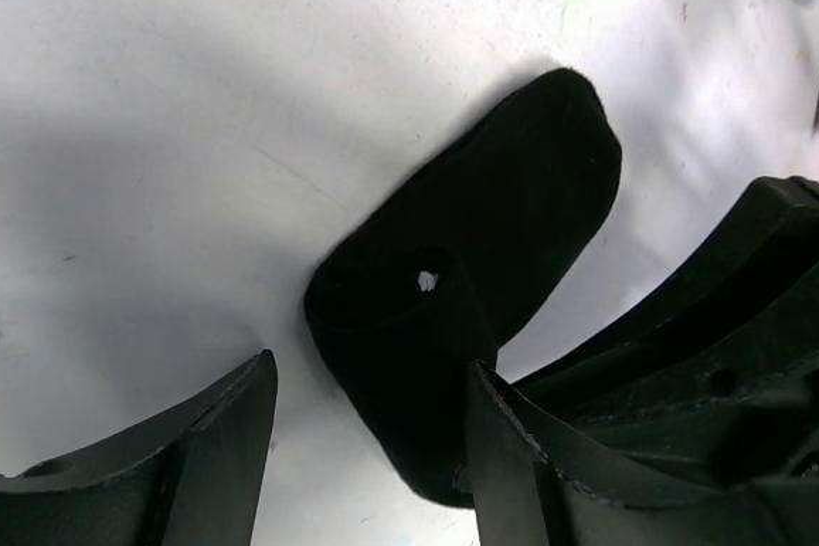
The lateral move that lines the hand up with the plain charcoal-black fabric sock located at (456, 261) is 2.5cm to the right.
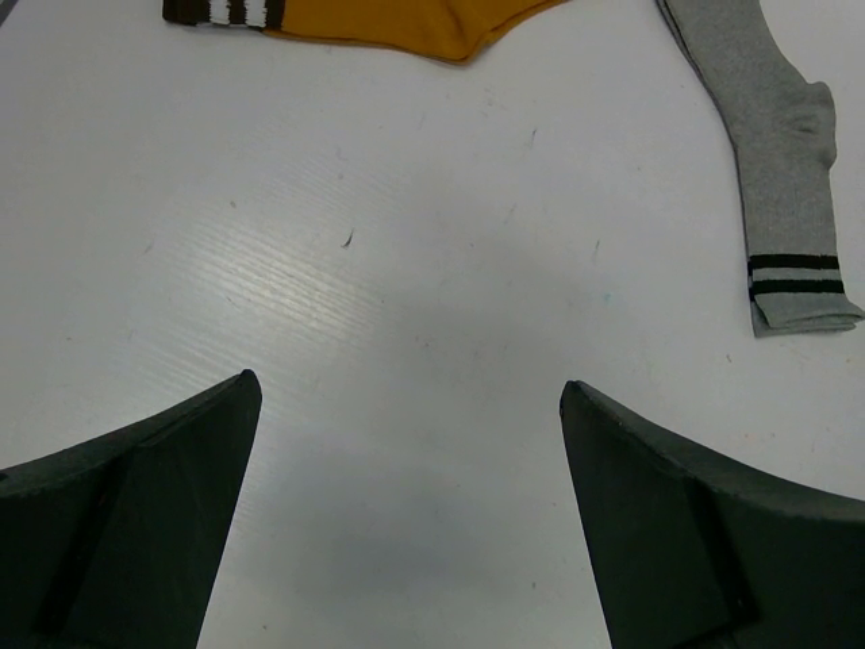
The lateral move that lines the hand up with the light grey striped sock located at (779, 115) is 26.2cm to the right.
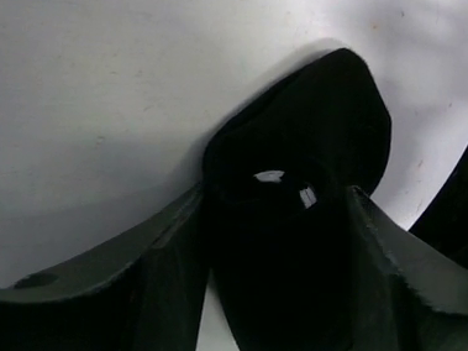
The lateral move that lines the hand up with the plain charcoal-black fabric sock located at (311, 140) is 1.1cm to the right.
